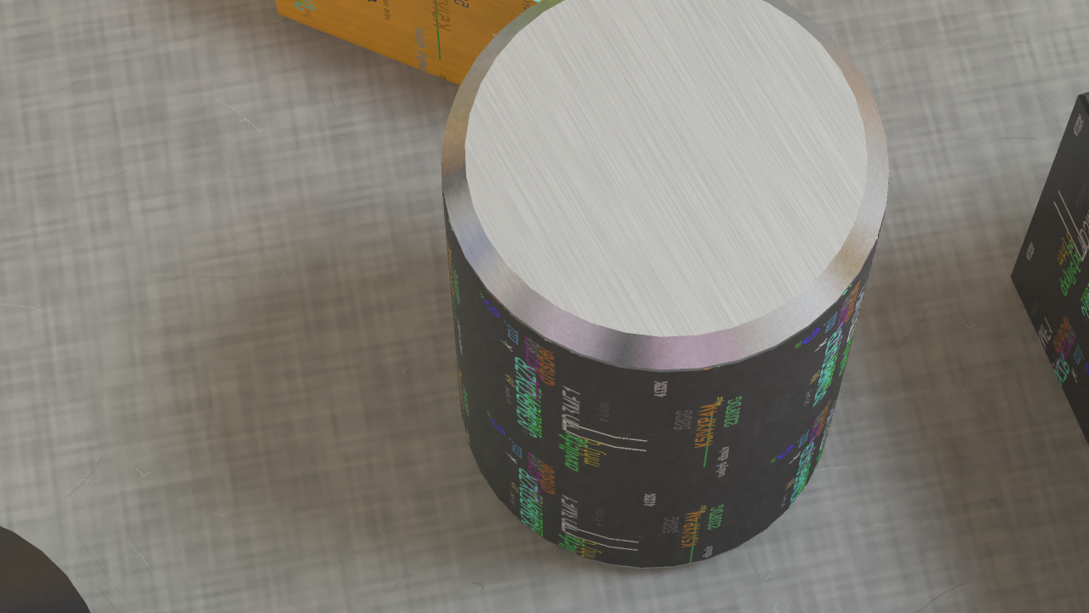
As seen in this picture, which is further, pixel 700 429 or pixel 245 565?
pixel 245 565

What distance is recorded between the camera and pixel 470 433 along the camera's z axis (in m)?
0.53

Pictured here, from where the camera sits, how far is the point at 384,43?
0.57 meters

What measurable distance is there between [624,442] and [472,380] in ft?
0.13

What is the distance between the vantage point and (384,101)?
57.4 cm

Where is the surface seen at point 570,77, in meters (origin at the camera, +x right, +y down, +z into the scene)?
(0.004, -0.038, 0.451)

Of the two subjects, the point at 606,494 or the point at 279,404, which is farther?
the point at 279,404

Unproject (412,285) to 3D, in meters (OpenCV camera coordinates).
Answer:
(-0.027, -0.004, 0.557)

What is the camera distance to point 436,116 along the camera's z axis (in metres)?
0.57

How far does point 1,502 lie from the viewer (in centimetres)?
53.8

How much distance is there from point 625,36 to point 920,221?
5.05 inches

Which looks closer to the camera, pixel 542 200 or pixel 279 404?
pixel 542 200

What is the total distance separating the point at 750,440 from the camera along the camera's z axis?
47.4 cm

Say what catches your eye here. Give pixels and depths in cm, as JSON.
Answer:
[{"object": "can", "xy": [657, 266], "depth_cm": 43.8}]

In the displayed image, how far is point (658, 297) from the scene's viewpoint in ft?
1.43

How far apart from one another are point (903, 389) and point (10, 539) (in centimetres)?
19.7

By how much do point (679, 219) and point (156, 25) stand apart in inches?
7.13

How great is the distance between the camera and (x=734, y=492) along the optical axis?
1.630ft
